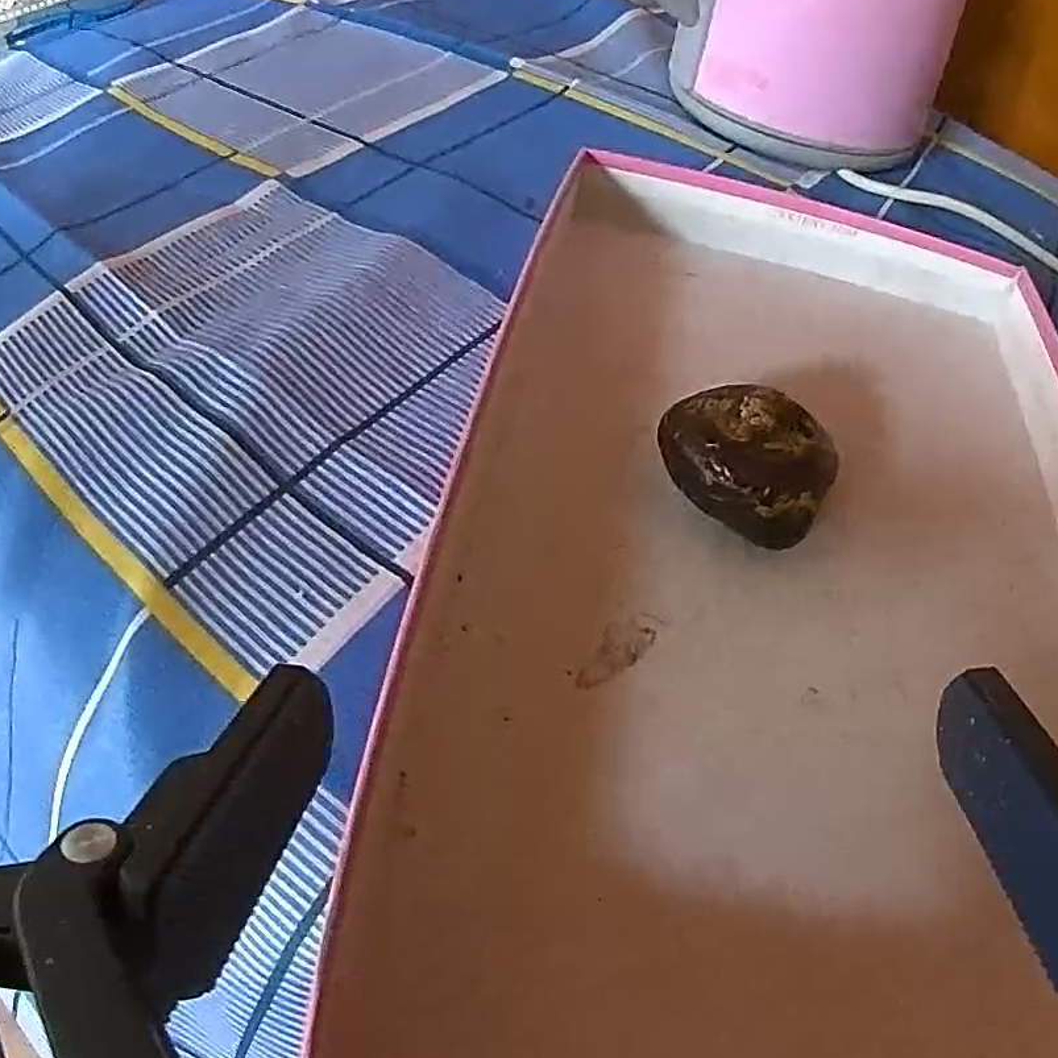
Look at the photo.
Operator: Does the dark brown fruit near x=745, y=455 measure less than 2.4 cm in width?
a: No
b: Yes
Robot: a
Operator: camera frame: the location of the pink-rimmed box tray near x=672, y=907 relative to the dark brown fruit near x=745, y=455, as left/right, up/down, forward/back distances?
a: 2 cm left; 9 cm down; 6 cm back
b: 2 cm left; 9 cm up; 6 cm back
c: 2 cm right; 9 cm up; 6 cm back
d: 2 cm right; 9 cm down; 6 cm back
Robot: a
